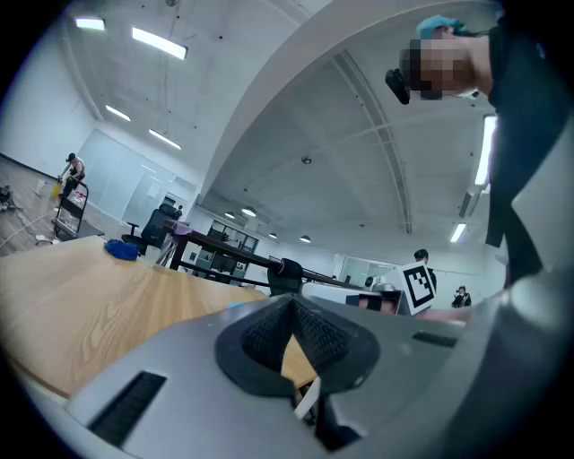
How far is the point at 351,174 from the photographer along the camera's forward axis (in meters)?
3.281

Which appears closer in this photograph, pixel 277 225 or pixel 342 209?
pixel 342 209

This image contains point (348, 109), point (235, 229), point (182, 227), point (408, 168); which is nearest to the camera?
point (182, 227)

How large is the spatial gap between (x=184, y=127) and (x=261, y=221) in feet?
18.514

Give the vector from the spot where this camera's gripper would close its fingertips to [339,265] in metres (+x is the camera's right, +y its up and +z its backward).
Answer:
(2.701, -1.953, -6.762)

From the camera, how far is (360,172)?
3092 millimetres

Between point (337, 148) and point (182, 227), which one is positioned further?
point (337, 148)

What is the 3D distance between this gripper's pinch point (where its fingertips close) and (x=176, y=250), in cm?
103.6

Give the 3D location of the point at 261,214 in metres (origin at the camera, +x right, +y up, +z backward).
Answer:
(-1.551, 0.783, -7.500)

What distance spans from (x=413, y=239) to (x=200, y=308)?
7248 mm

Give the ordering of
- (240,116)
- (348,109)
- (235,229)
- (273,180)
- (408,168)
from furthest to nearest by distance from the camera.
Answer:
(235,229)
(273,180)
(408,168)
(348,109)
(240,116)

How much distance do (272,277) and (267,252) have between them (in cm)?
656.2

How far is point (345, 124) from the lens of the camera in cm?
211.0

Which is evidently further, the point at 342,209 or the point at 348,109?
the point at 342,209

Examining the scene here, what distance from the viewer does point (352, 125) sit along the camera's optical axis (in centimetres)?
209.9

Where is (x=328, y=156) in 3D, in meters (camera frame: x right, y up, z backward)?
(0.968, 1.762, -2.999)

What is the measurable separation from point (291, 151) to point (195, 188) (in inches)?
165.51

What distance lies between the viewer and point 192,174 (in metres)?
4.703

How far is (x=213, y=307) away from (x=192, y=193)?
19.426ft

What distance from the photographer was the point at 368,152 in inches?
97.73

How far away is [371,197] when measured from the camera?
3.798 metres

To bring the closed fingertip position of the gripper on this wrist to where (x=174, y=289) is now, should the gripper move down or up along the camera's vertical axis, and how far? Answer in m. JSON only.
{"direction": "down", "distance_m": 0.236}

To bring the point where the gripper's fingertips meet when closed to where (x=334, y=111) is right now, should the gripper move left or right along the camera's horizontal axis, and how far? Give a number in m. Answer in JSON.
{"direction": "right", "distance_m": 0.836}

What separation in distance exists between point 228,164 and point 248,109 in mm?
4058

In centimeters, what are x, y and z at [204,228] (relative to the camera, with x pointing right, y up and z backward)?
(-456.7, 2.1, -658.5)

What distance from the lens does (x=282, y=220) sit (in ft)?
25.178

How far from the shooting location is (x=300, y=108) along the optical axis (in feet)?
6.897
